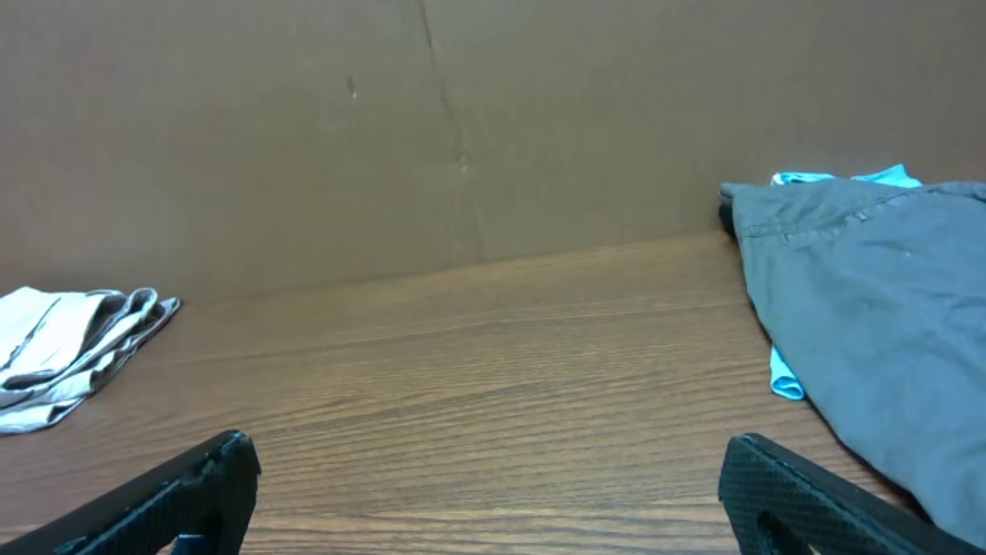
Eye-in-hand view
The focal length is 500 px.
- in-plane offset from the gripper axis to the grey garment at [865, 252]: Right: 11.9 inches / down: 3.0 inches.
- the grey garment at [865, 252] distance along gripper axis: 11.9 inches.
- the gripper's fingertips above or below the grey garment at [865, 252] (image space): Below.
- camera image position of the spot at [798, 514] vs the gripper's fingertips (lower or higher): Lower.
